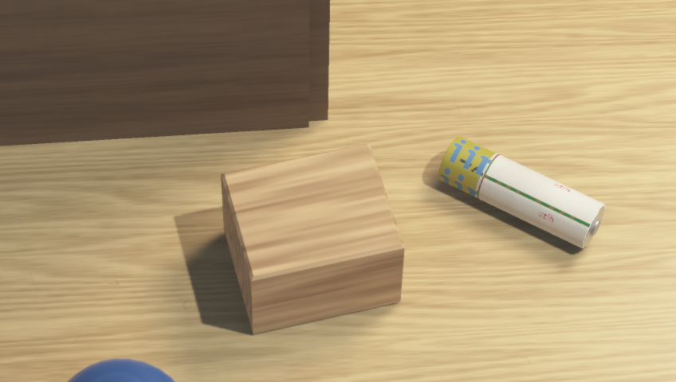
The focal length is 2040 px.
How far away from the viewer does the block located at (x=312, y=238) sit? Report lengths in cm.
~81.4 cm.
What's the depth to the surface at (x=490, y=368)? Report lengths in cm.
~83.3 cm.
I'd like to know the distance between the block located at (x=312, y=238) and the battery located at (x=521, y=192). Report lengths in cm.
~10.0 cm.
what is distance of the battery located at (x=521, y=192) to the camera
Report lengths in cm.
~85.9 cm.
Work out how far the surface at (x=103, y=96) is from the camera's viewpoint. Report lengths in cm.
~86.9 cm.
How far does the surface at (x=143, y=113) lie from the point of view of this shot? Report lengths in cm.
~88.1 cm.
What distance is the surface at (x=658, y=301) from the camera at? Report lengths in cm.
~85.2 cm.
